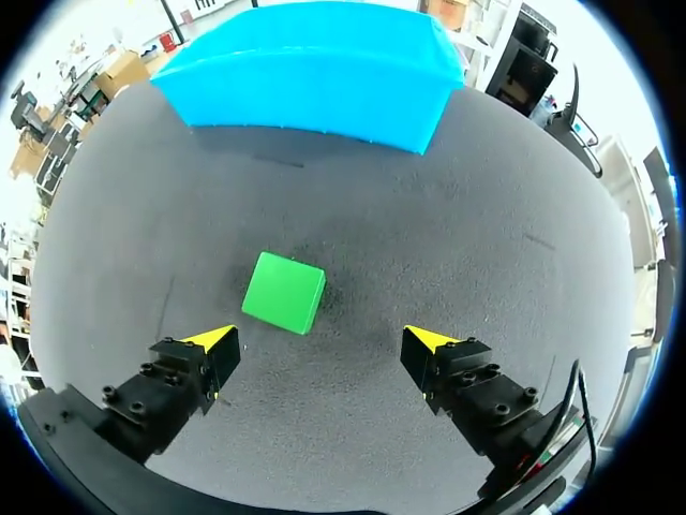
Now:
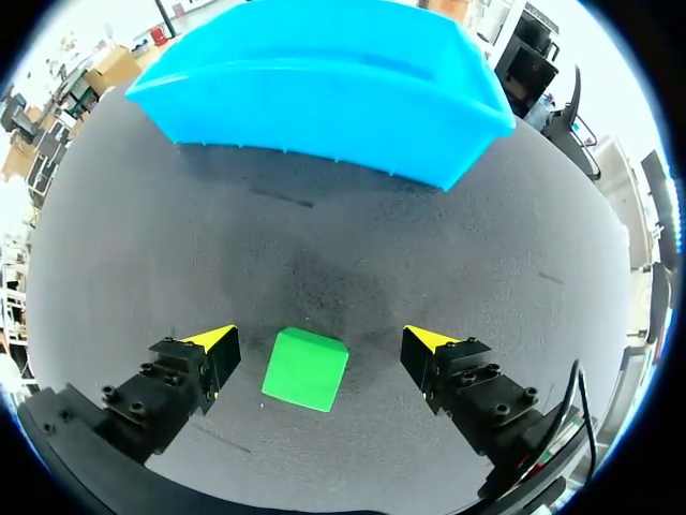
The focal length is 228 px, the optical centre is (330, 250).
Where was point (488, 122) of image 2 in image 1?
[442, 81]
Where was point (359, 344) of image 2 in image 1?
[340, 283]
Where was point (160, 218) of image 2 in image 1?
[171, 184]
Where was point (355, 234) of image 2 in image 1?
[338, 187]
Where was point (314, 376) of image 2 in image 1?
[289, 290]
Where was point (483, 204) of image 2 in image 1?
[461, 168]
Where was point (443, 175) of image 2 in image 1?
[415, 138]
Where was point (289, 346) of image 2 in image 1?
[269, 261]
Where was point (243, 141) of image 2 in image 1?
[247, 120]
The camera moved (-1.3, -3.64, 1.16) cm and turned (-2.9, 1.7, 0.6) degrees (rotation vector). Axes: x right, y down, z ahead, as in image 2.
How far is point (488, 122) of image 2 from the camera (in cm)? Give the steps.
Same point in image 1: (442, 81)
Lens distortion: too large to triangulate
Depth ≈ 6.6 cm
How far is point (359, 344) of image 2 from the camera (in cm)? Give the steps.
Same point in image 1: (340, 283)
Lens distortion: too large to triangulate
Depth ≈ 10.6 cm
